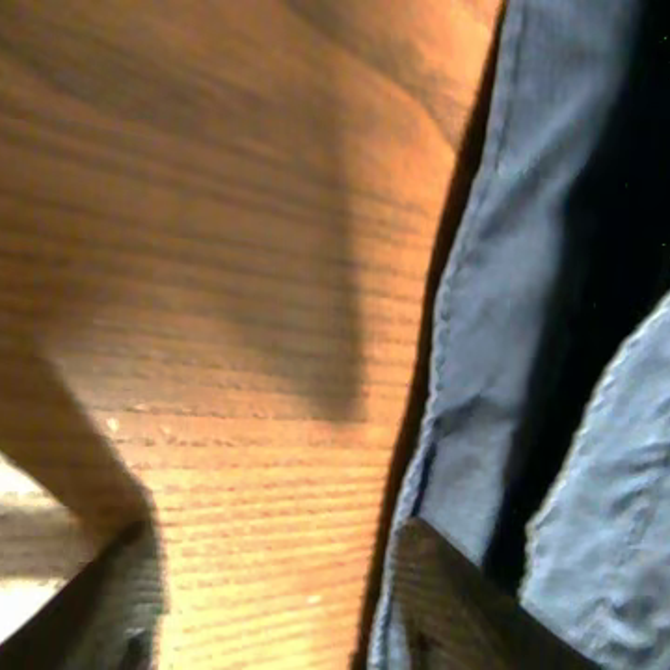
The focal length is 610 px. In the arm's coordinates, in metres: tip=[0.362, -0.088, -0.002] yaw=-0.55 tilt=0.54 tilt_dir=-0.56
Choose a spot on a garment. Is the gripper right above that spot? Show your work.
Garment: at (654, 280)
Where the gripper would land: (239, 509)
Offset right in the image: about 0.098 m
Offset up in the image: about 0.025 m
Image right, in the arm's axes = (cos(yaw), sin(yaw)) = (cos(-0.55), sin(-0.55)) = (0.853, -0.523)
Image up, in the arm's axes = (-sin(yaw), cos(yaw)) = (0.523, 0.853)
Move = offset right * image right + offset up * image up = 0.098 * (0.853, -0.523) + 0.025 * (0.523, 0.853) = (0.097, -0.030) m
Target = tip + move = (0.362, -0.088) + (0.097, -0.030) = (0.459, -0.118) m
Length of the move = sqrt(0.097^2 + (-0.030)^2) = 0.102 m
Lined up (within 0.02 m)? 0.102 >= 0.02, so no
